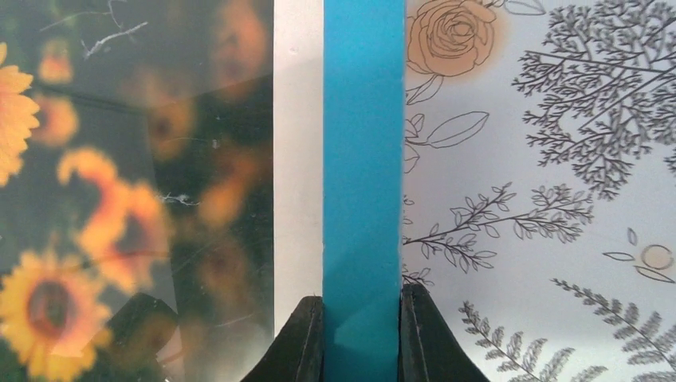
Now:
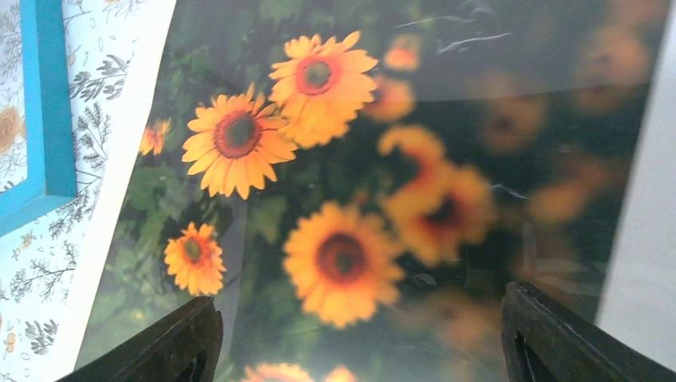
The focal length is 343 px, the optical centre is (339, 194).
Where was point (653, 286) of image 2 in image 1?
[312, 268]
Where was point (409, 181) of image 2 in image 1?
[94, 210]
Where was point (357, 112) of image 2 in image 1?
[27, 141]
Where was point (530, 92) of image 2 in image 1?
[177, 87]
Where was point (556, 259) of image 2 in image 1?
[231, 261]
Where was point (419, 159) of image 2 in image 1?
[97, 183]
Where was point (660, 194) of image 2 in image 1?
[303, 173]
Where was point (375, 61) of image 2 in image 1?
[30, 77]
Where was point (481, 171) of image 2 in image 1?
[152, 184]
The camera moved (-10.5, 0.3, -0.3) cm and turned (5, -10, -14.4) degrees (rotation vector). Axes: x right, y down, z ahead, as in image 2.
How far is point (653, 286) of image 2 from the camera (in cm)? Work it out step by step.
Match in image 1: (312, 268)
Lens distortion: small
Corrected for the turn = (312, 268) rotated by (-5, 10, 14.4) degrees = (350, 298)
Disparity in x = 350 - 653 = -303 px
Pixels from centre = 350 - 339 = 11 px
Depth = (focal length * move right - pixels from centre * move ahead) / disparity = (343 * (-10.5) - 11 * (-0.3)) / (-303) = (-3601.5 - (-3.3)) / (-303) = -3598.2 / (-303) = 11.9 cm
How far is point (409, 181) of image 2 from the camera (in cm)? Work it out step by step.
Match in image 1: (94, 210)
Lens distortion: small
Corrected for the turn = (94, 210) rotated by (-5, 10, 14.4) degrees = (174, 188)
Disparity in x = 174 - 409 = -235 px
Pixels from centre = 174 - 339 = -165 px
Depth = (focal length * move right - pixels from centre * move ahead) / disparity = (343 * (-10.5) - (-165) * (-0.3)) / (-235) = (-3601.5 - 49.5) / (-235) = -3651 / (-235) = 15.5 cm
